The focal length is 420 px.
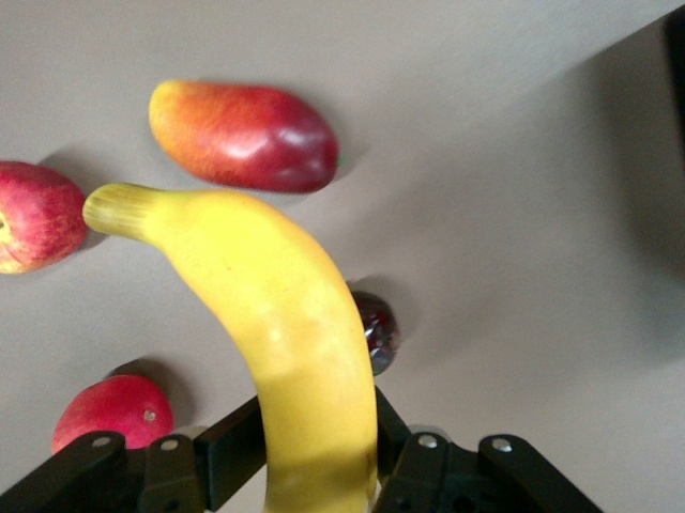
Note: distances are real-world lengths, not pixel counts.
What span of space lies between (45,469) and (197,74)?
260 millimetres

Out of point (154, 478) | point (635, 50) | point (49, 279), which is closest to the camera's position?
point (154, 478)

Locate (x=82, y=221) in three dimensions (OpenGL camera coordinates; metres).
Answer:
(-0.181, 0.027, -0.283)

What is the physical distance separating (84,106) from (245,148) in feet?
0.455

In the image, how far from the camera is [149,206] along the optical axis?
0.412ft

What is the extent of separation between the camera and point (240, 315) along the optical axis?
4.43 inches

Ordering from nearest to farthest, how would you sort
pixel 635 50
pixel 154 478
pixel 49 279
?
1. pixel 154 478
2. pixel 635 50
3. pixel 49 279

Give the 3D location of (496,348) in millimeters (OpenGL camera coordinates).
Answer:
(122, -71, -336)

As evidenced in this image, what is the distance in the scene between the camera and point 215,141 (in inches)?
9.54

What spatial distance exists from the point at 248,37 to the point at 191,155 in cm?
9.5

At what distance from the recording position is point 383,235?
31.1 centimetres

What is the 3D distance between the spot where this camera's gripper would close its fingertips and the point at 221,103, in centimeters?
18.4

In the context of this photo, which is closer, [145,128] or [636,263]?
[145,128]

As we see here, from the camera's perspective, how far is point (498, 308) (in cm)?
32.7

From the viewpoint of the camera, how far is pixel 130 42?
27.7 cm

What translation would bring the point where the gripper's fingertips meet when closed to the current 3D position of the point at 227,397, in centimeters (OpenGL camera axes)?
(-8.8, -5.1, -18.0)

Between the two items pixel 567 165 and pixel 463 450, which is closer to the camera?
pixel 463 450

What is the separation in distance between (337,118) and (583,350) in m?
0.269

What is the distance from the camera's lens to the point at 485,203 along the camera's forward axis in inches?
12.05

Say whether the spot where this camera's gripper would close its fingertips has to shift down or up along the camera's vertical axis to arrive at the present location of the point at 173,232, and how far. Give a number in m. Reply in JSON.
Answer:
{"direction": "up", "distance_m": 0.071}

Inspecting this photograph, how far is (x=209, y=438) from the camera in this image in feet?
0.377

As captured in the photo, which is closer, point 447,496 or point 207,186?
point 447,496

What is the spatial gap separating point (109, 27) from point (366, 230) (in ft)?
0.727

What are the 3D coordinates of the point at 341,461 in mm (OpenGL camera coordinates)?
(-1, -54, -111)

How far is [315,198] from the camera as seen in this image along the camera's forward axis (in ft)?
0.998

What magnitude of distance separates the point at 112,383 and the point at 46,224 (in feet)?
0.409

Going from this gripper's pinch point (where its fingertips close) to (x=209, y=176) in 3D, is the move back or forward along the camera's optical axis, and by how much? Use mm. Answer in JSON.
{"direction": "forward", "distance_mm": 97}
